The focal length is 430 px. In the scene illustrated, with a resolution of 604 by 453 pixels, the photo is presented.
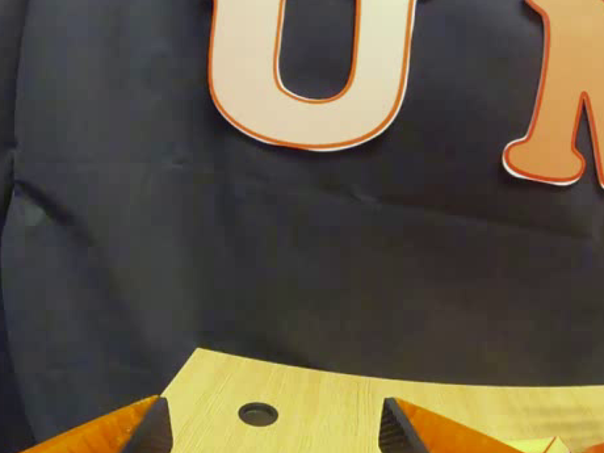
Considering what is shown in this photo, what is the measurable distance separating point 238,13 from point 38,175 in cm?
40.2

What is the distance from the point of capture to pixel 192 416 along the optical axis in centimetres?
51.1

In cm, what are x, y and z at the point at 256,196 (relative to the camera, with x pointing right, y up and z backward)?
(-6.6, 5.0, -60.5)

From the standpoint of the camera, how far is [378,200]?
57.1 centimetres

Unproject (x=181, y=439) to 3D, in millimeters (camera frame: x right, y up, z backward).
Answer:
(-151, -313, -463)

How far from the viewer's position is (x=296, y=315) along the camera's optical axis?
2.132ft

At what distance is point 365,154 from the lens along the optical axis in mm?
556

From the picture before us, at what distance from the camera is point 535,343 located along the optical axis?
0.593 metres

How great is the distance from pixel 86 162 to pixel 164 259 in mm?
212

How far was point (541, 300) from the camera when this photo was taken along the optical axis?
57.4cm

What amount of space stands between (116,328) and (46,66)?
49.2cm

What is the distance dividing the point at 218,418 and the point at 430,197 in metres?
0.452

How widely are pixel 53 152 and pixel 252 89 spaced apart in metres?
0.316

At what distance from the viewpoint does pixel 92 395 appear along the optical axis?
635 mm

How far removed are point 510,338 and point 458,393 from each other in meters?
0.130

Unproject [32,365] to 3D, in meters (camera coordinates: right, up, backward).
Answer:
(-0.462, -0.276, -0.580)

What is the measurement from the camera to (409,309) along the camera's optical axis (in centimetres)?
61.3

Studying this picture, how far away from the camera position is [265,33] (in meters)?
0.528
